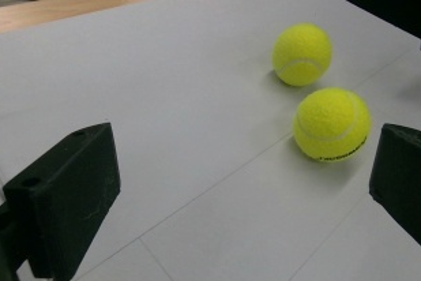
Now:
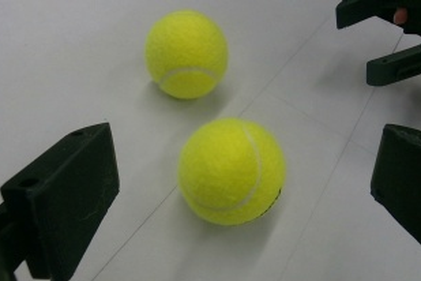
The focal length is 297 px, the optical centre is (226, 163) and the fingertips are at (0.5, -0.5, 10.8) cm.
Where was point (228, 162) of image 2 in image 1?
[336, 108]
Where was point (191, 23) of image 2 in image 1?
[312, 31]
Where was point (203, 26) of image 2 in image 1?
[320, 34]
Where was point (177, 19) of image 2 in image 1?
[303, 27]
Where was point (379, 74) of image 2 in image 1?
out of view
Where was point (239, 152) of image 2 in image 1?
[344, 102]
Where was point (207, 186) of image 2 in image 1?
[319, 121]
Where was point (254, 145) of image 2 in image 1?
[353, 101]
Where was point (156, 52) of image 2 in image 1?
[284, 47]
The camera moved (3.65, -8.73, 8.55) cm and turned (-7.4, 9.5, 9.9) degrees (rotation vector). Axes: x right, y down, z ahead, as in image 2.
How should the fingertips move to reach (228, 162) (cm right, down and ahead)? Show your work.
In image 1: (336, 108)
Lens distortion: small
Without the rotation = (336, 108) rotated by (7.4, -9.5, -9.9) degrees = (272, 57)
Shift in y = 57 − 162 = -105 px
Pixels from centre = 57 − 163 = -106 px
Depth = (focal length × move down − pixels from centre × move ahead) ÷ shift = (297 × (-8.73) − (-106) × 8.55) ÷ (-105) = (-2592.81 − (-906.3)) ÷ (-105) = -1686.51 ÷ (-105) = 16.1 cm
Right of the camera = (x − centre x) × depth ÷ focal length = (228 − 226) × 16.1 ÷ 297 = 0.1 cm
Down from the camera = (y − centre y) × depth ÷ focal length = (162 − 163) × 16.1 ÷ 297 = -0.1 cm
Offset = (right, down, depth) − fingertips = (0.1, -0.1, 16.1) − (0.5, -0.5, 10.8) = (-0.4, 0.4, 5.3) cm
Would closing now pinch that exact spot? no
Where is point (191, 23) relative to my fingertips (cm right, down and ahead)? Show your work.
In image 1: (312, 31)
Lens distortion: small
Without the rotation = (312, 31) rotated by (7.4, -9.5, -9.9) degrees = (237, -23)
Shift in x = 237 − 191 = 46 px
Pixels from centre = 237 − 226 = 11 px
Depth = (focal length × move right − pixels from centre × move ahead) ÷ shift = (297 × 3.65 − 11 × 8.55) ÷ 46 = (1084.05 − 94.05) ÷ 46 = 990 ÷ 46 = 21.5 cm
Right of the camera = (x − centre x) × depth ÷ focal length = (191 − 226) × 21.5 ÷ 297 = -2.5 cm
Down from the camera = (y − centre y) × depth ÷ focal length = (23 − 163) × 21.5 ÷ 297 = -10.1 cm
Offset = (right, down, depth) − fingertips = (-2.5, -10.1, 21.5) − (0.5, -0.5, 10.8) = (-3.0, -9.6, 10.7) cm
Would closing now pinch that exact spot? no
